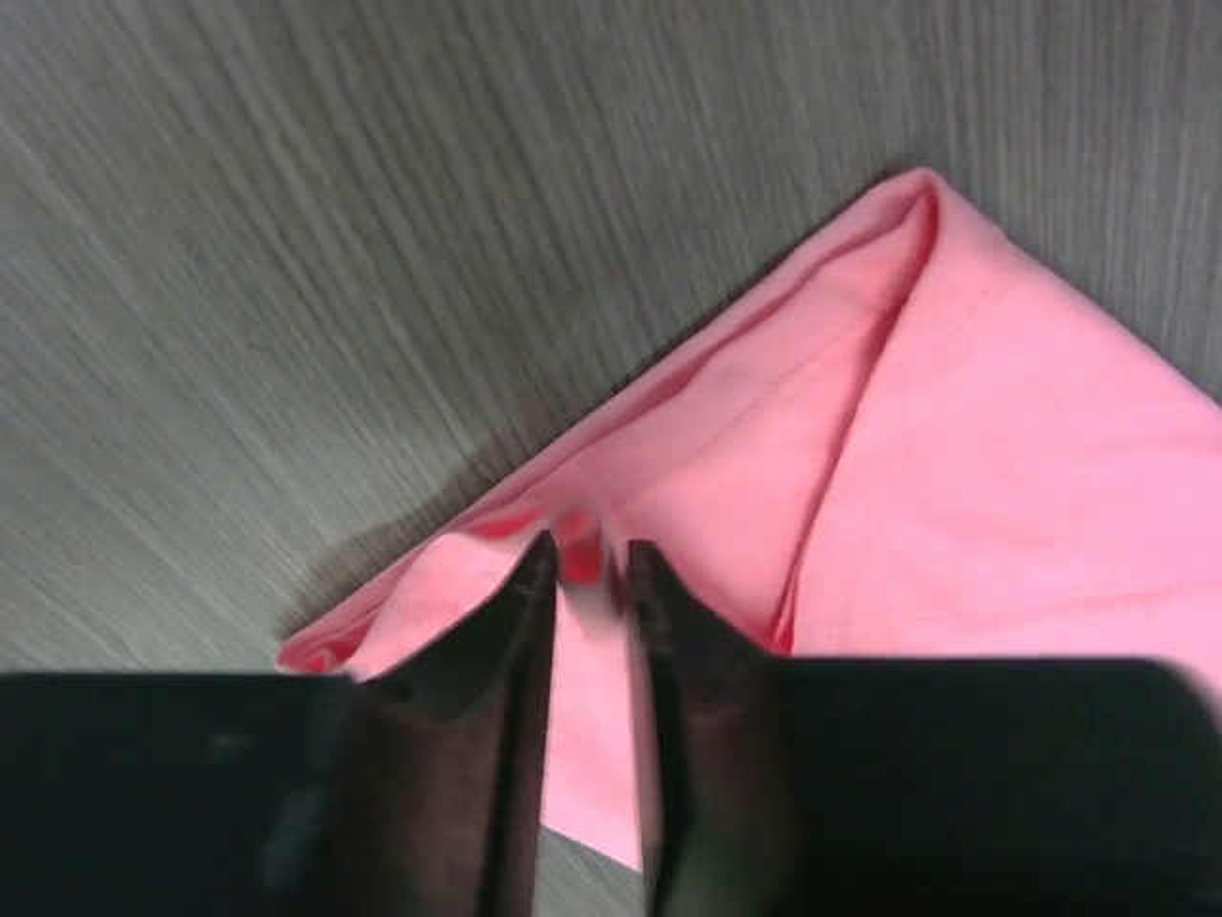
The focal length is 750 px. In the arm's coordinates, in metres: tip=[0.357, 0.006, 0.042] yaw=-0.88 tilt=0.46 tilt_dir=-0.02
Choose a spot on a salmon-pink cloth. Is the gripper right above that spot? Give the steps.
Salmon-pink cloth: at (909, 453)
Going straight down, the gripper lands at: (561, 487)
Gap right in the picture ≈ 0.093 m
Gap up in the picture ≈ -0.005 m, after correcting for the viewing angle (in raw pixels, the point is above the landing spot)
Picture right, in the arm's axes = (cos(yaw), sin(yaw)) = (cos(-0.88), sin(-0.88)) = (0.637, -0.771)
Picture up, in the arm's axes = (-sin(yaw), cos(yaw)) = (0.771, 0.637)
Move = gap right · picture right + gap up · picture up = 0.093 · (0.637, -0.771) + (-0.005) · (0.771, 0.637) = (0.055, -0.075) m
Goal = tip + move = (0.357, 0.006) + (0.055, -0.075) = (0.412, -0.069) m
Distance to move = √(0.055² + (-0.075)²) = 0.093 m
Lined up (within 0.02 m)? 0.093 ≥ 0.02, so no
